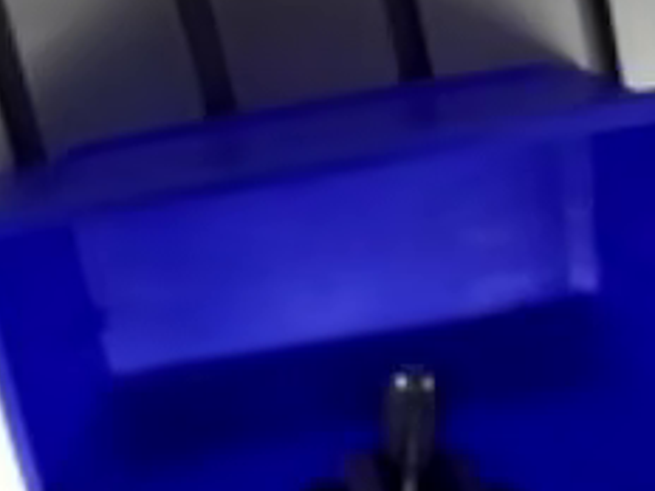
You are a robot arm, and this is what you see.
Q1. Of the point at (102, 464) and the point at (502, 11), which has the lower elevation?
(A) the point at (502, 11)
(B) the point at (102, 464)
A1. A

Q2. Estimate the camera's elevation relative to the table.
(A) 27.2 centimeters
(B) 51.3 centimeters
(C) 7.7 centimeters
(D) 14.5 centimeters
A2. A

